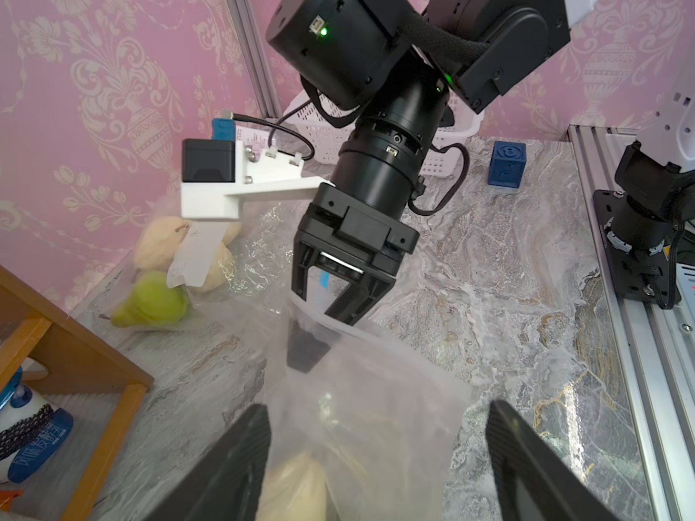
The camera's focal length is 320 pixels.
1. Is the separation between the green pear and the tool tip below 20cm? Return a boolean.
false
